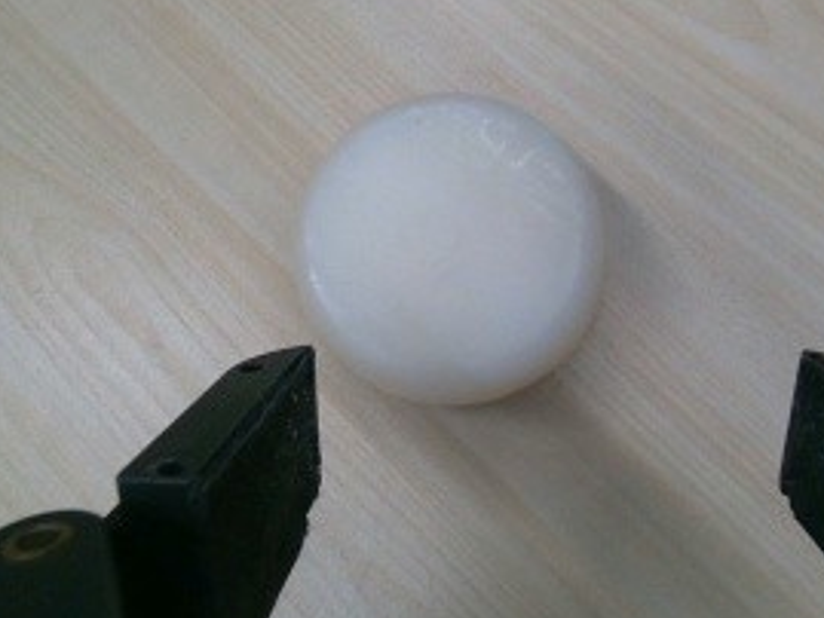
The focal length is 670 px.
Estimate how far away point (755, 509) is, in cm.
15.6
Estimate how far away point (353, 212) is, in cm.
13.5
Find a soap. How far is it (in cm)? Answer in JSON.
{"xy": [451, 249], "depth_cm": 13.3}
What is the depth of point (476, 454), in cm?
16.1
